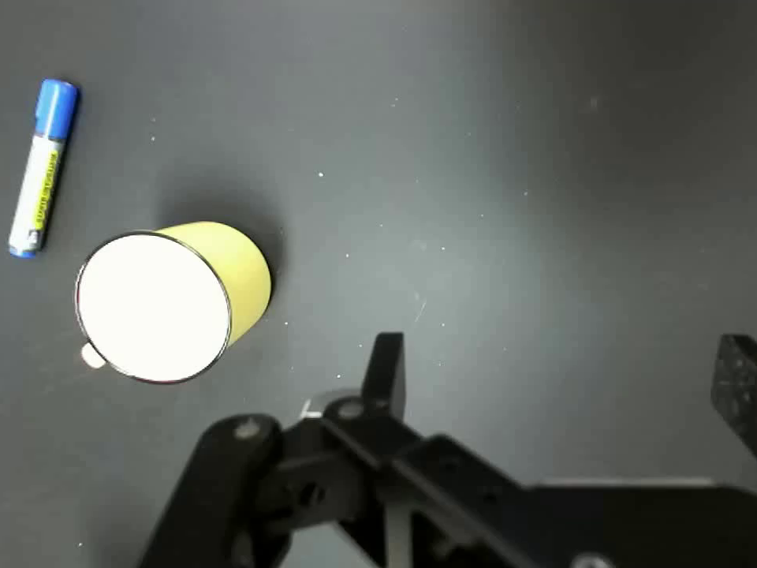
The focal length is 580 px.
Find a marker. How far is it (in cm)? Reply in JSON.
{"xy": [43, 168], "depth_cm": 40.7}
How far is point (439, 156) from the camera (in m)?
0.40
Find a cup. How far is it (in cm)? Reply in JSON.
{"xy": [171, 304], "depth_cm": 34.8}
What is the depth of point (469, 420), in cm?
45.2
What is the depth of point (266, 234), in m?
0.42
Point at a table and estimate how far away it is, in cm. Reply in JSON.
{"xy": [499, 196], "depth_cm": 40.8}
